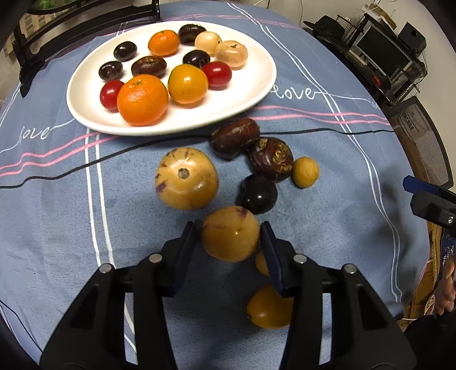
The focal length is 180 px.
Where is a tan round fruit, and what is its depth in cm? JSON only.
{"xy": [231, 233], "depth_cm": 10.5}
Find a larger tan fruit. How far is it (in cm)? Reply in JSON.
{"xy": [186, 178], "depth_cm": 11.1}
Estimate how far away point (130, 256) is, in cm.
11.0
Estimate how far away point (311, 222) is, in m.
0.14
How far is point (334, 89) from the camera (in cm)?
23.0
